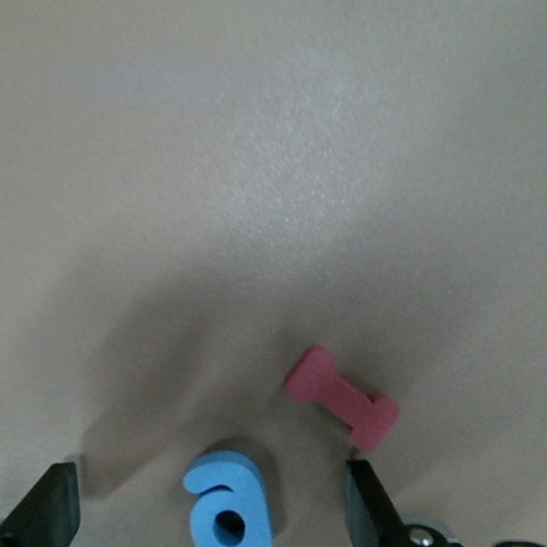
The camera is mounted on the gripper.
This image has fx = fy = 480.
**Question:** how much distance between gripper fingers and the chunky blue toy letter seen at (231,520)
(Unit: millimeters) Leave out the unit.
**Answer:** 19

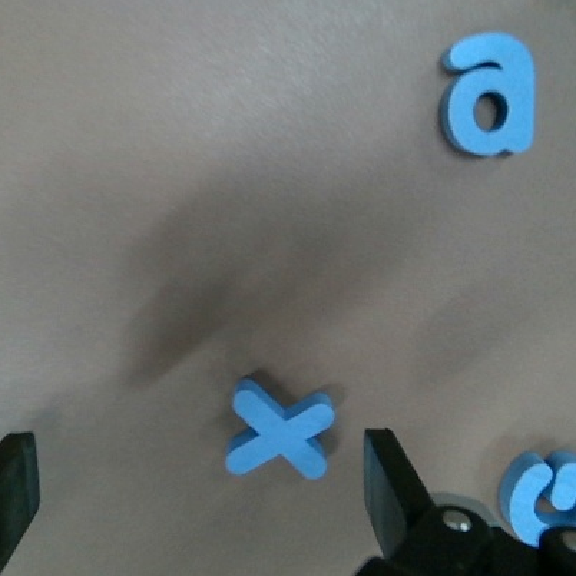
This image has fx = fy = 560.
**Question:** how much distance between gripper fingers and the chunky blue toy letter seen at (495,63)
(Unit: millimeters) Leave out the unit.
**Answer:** 136

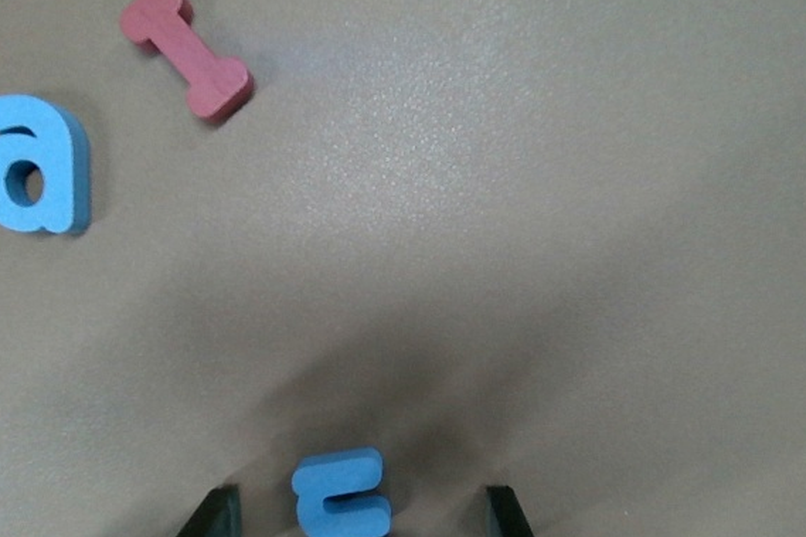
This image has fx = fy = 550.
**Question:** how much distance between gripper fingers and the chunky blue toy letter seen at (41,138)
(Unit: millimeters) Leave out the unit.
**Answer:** 130

